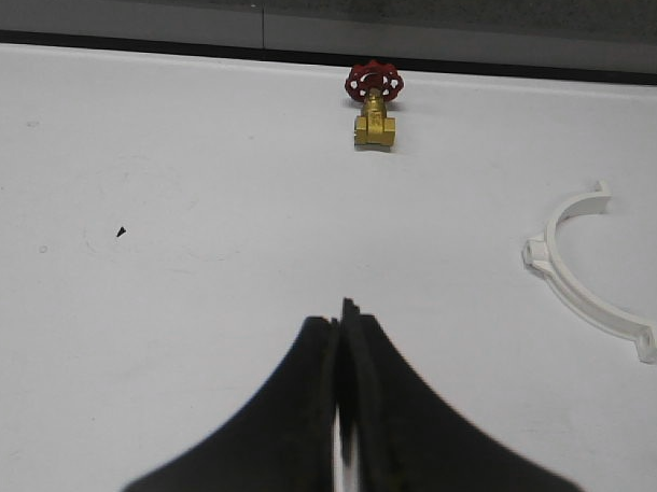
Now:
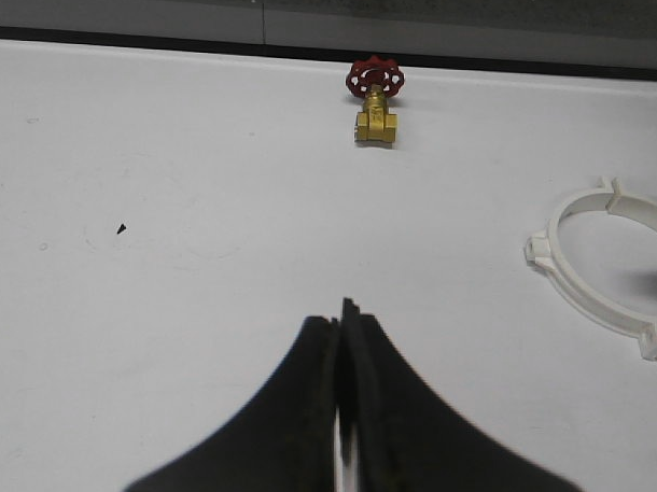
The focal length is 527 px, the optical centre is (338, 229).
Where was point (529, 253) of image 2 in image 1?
[527, 256]
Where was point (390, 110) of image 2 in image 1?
[388, 114]
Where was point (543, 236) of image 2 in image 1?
[541, 239]
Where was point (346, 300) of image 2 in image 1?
[346, 301]
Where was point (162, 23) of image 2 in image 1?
[162, 27]
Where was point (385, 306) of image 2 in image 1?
[383, 309]
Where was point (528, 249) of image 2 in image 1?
[526, 252]
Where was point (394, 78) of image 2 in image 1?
[393, 82]
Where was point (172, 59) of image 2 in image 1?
[172, 63]
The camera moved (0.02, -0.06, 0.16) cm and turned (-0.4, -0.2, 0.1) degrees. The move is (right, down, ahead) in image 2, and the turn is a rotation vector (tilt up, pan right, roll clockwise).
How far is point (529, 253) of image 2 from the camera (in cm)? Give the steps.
Same point in image 1: (527, 256)
Lens distortion: small
With the camera's turn undone = (527, 256) rotated by (0.4, 0.2, -0.1) degrees = (529, 252)
Shift in y = 252 - 253 = -1 px, too small to triangulate
Depth by eye ~ 39.0 cm
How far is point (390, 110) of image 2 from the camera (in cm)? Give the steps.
Same point in image 1: (388, 114)
Lens distortion: small
With the camera's turn undone = (388, 114) rotated by (0.4, 0.2, -0.1) degrees = (390, 110)
Shift in x = 390 - 390 = 0 px, too small to triangulate
Depth by eye ~ 49.6 cm
